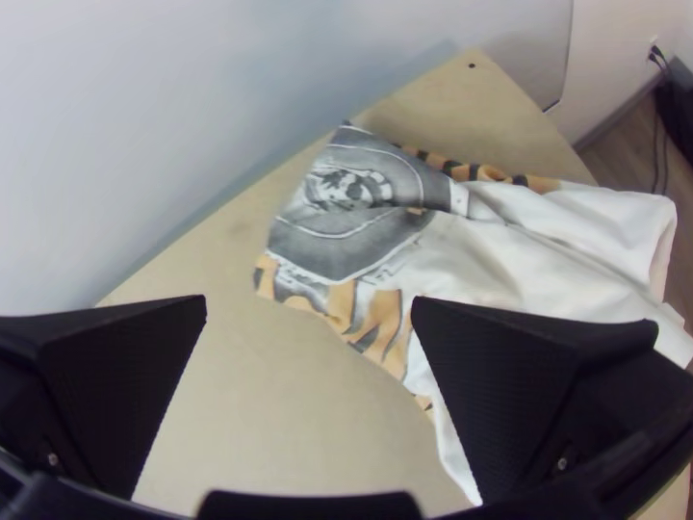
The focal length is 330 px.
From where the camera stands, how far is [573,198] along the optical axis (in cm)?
16.0

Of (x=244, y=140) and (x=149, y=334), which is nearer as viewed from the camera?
(x=149, y=334)

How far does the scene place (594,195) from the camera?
15.2 cm

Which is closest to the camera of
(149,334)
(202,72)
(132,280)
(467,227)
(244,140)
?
(149,334)

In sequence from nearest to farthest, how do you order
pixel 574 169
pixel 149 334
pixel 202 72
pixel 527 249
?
pixel 149 334 → pixel 527 249 → pixel 574 169 → pixel 202 72

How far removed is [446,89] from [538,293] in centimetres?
20.8

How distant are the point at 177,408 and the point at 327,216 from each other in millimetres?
297

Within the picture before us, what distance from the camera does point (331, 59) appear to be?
0.970ft

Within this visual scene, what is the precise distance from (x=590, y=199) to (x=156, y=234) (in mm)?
487

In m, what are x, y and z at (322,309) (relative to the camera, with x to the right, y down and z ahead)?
(-0.014, 0.031, 0.207)

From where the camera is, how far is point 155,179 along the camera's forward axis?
0.336m

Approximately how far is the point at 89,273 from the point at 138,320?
1.682ft

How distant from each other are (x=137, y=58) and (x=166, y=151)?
12.1cm

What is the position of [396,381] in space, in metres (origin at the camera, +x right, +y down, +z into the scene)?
(0.040, 0.095, 0.243)

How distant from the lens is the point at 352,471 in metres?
0.238

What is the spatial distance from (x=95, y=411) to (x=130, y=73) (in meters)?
0.293

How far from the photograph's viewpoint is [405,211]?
0.651ft

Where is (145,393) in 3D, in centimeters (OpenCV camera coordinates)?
(-4.7, 3.4, 6.5)

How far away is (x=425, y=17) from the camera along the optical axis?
11.23 inches

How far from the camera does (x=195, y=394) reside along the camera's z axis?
0.317 meters

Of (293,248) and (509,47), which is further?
(509,47)

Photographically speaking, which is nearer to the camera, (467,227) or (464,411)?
(464,411)

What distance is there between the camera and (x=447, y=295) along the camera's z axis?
17.4cm
